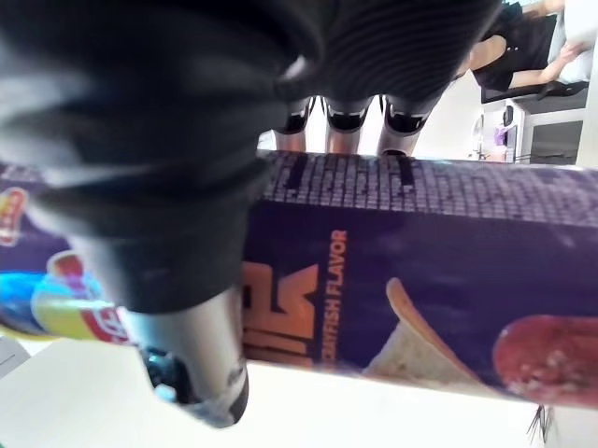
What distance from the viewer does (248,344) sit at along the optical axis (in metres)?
0.09

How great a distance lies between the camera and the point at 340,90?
77mm

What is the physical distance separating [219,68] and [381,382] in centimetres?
9.1

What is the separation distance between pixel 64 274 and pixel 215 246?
0.200ft

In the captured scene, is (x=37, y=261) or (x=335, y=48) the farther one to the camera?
(x=37, y=261)

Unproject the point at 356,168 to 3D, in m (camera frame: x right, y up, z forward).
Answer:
(0.021, 0.021, 0.091)

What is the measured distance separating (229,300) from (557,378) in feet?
0.29

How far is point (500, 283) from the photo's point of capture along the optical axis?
72 mm

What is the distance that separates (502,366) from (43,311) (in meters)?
0.14

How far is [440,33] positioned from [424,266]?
0.05 m

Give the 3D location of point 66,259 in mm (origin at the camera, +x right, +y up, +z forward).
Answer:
(-67, -8, 85)

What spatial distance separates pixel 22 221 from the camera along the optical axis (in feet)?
0.28

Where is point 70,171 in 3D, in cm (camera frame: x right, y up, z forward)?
(-3.7, 1.1, 4.7)

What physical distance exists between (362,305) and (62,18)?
8.0cm

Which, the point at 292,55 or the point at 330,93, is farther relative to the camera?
the point at 330,93

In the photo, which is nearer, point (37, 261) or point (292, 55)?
point (292, 55)

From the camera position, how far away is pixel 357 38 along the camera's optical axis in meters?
0.06

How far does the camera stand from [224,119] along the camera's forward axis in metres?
0.05

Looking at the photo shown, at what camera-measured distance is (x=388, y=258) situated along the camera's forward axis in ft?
0.25

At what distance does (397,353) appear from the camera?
0.08m

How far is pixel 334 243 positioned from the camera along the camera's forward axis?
7.7cm
